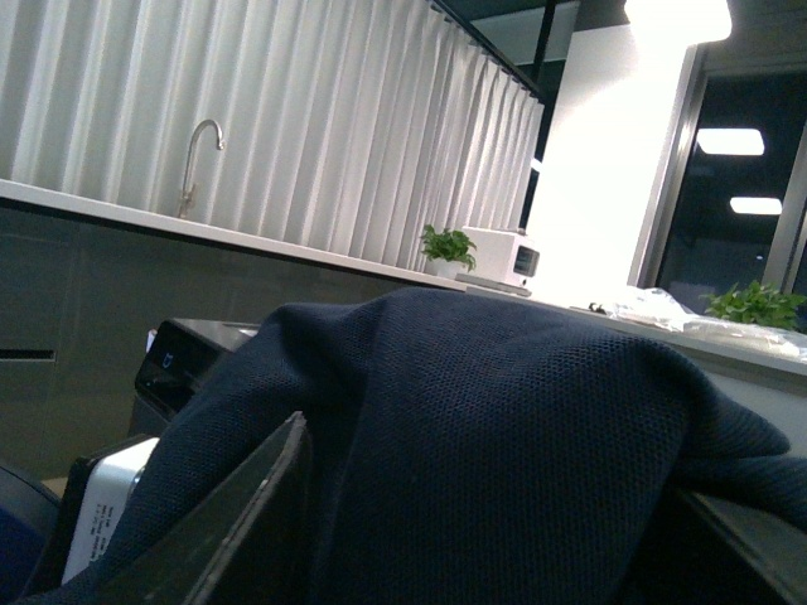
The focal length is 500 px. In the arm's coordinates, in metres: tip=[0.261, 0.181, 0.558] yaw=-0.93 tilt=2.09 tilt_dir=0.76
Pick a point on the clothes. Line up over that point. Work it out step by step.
Clothes: pixel (505, 367)
Where the gripper would land: (443, 421)
Offset right in the image ≈ 0.005 m
Offset up in the image ≈ -0.020 m (as if seen from straight overhead; perspective puts the point's pixel above the landing spot)
Image right, in the arm's axes = (cos(yaw), sin(yaw)) = (cos(-0.93), sin(-0.93)) = (0.598, -0.802)
Image up, in the arm's axes = (-sin(yaw), cos(yaw)) = (0.802, 0.598)
Move = offset right × image right + offset up × image up = 0.005 × (0.598, -0.802) + (-0.020) × (0.802, 0.598) = (-0.013, -0.016) m
Target = tip + move = (0.261, 0.181) + (-0.013, -0.016) = (0.248, 0.165) m
Distance to move = √((-0.013)² + (-0.016)²) = 0.021 m
Lined up before the move (within 0.02 m)? 0.021 ≥ 0.02, so no
